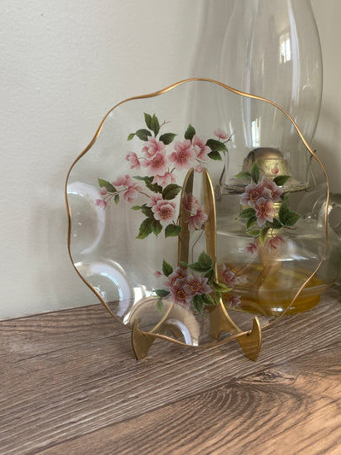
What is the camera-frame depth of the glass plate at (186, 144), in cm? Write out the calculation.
Edge pixels: (196, 78), (196, 345)
Physical size across the view ≈ 28.3 cm
Size in pixels = 345 − 78 = 267 px
Focal length ≈ 410 px
Distance = focal length × physical size / size in pixels = 410 × 28.3 / 267 = 43.5 cm
